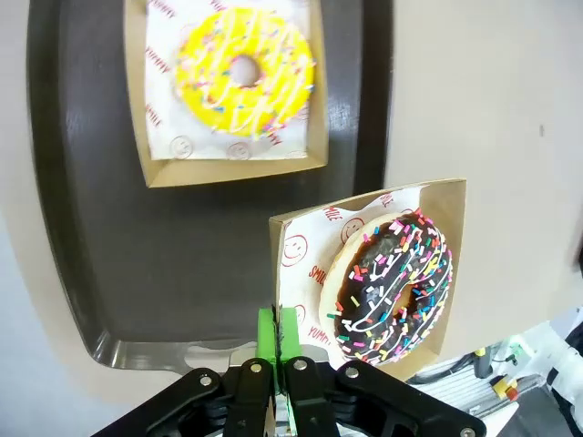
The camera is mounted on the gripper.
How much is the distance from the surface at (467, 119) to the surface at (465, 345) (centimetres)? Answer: 35.1 cm or so.
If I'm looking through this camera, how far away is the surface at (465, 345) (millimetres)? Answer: Somewhere near 450 mm.
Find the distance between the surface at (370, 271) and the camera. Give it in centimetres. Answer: 15.3 cm.
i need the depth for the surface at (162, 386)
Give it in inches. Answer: Maybe 13.5 in.
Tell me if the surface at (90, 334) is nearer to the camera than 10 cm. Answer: No.
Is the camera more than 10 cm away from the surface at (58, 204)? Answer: Yes.
